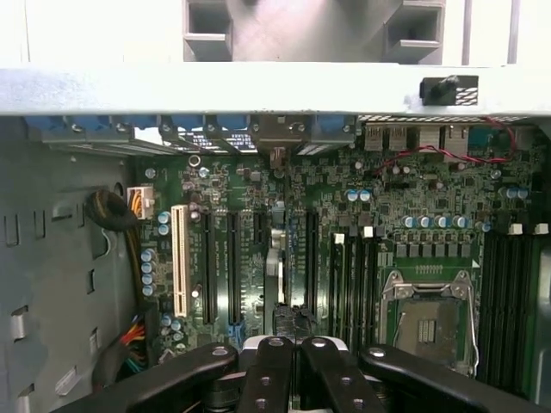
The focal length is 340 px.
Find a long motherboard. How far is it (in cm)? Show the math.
Position in the image: (375, 247)
Endpoints: (144, 250), (530, 250)
Span in the image = 530 − 144 = 386 px
True span ≈ 30.6 cm
Depth = focal length × true span / span in the image = 340 × 30.6 / 386 = 27.0 cm
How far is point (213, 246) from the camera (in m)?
0.266
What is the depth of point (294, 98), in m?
0.112
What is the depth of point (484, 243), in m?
0.269
